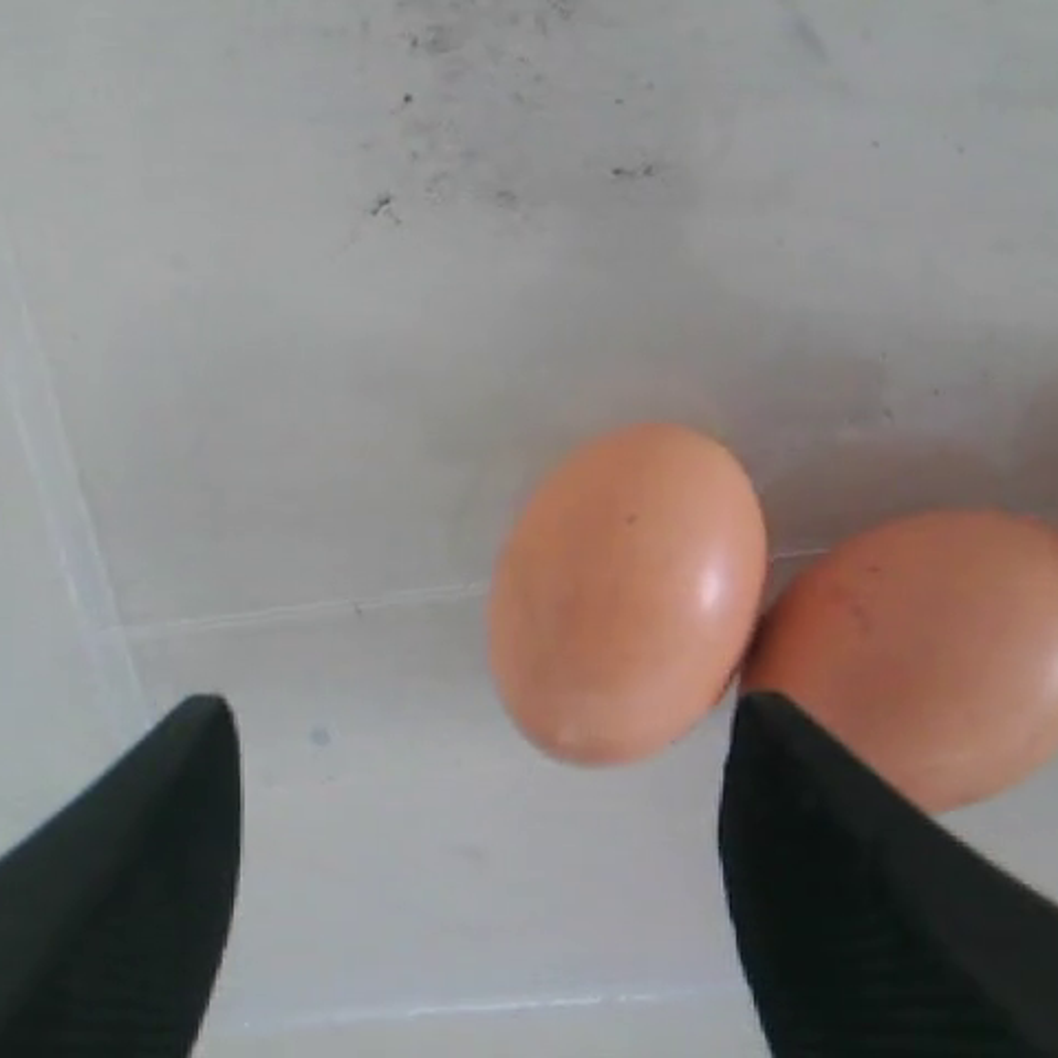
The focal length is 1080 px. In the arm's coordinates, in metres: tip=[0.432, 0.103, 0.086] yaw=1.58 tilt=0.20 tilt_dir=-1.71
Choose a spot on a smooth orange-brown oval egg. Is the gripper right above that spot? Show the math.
Smooth orange-brown oval egg: at (631, 571)
Spot straight below the gripper: (541, 598)
Error right in the picture ≈ 0.014 m
Error up in the picture ≈ 0.005 m
Picture right, in the arm's axes = (cos(yaw), sin(yaw)) = (cos(1.58), sin(1.58)) = (-0.009, 1.000)
Picture up, in the arm's axes = (-sin(yaw), cos(yaw)) = (-1.000, -0.009)
Move = error right × picture right + error up × picture up = 0.014 × (-0.009, 1.000) + 0.005 × (-1.000, -0.009) = (-0.005, 0.014) m
New position = tip + move = (0.432, 0.103) + (-0.005, 0.014) = (0.427, 0.117) m
Length of the move = √((-0.005)² + 0.014²) = 0.015 m
Lined up (within 0.02 m)? 0.015 < 0.02, so yes
